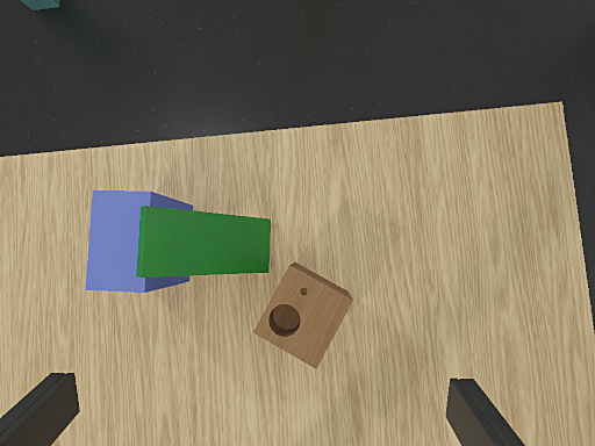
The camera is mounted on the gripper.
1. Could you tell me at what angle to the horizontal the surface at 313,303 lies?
0°
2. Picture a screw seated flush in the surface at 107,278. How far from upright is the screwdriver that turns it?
0°
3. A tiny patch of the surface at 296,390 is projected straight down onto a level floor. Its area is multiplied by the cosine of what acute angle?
0°
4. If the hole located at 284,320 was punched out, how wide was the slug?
3.3 cm
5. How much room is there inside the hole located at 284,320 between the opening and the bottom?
3.2 cm
